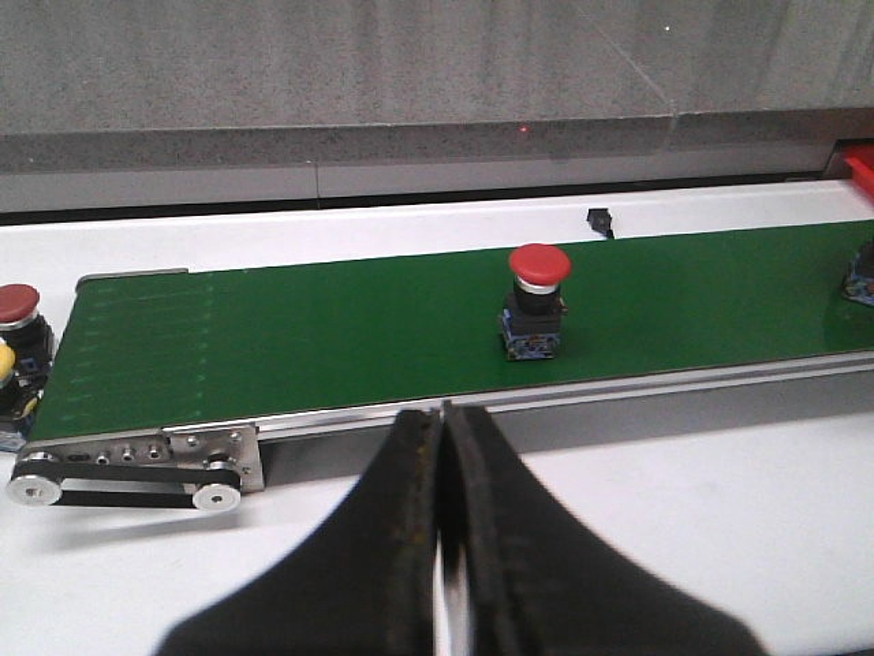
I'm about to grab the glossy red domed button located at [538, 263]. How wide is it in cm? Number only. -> 3.8
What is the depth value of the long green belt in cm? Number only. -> 44.4
